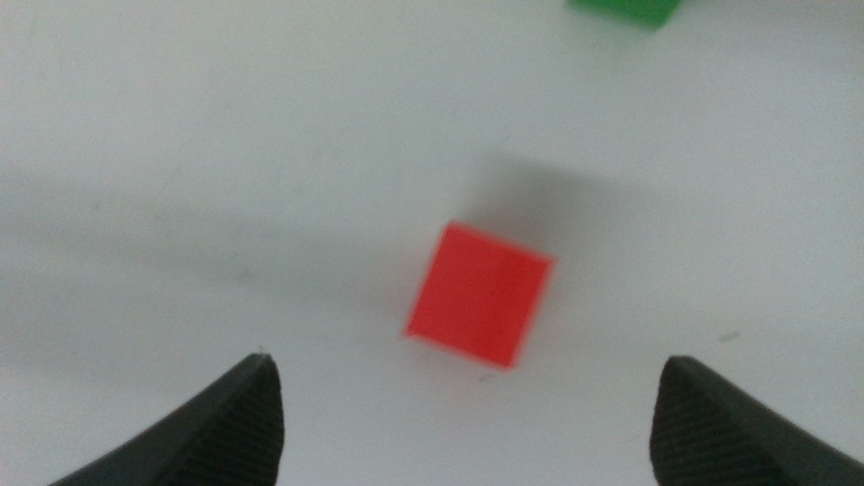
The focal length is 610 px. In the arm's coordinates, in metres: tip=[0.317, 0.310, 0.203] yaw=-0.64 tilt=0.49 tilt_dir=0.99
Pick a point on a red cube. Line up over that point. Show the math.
Red cube: at (481, 292)
Going straight down, the gripper lands at: (458, 356)
Gap right in the image ~ 0.008 m
Gap up in the image ~ 0.028 m
Image right, in the arm's axes = (cos(yaw), sin(yaw)) = (cos(-0.64), sin(-0.64)) = (0.802, -0.597)
Image up, in the arm's axes = (-sin(yaw), cos(yaw)) = (0.597, 0.802)
Move = gap right * image right + gap up * image up = 0.008 * (0.802, -0.597) + 0.028 * (0.597, 0.802) = (0.023, 0.018) m
New position = tip + move = (0.317, 0.310) + (0.023, 0.018) = (0.340, 0.328) m
Length of the move = sqrt(0.023**2 + 0.018**2) = 0.029 m
Lined up already (within 0.02 m)? 0.029 >= 0.02, so no
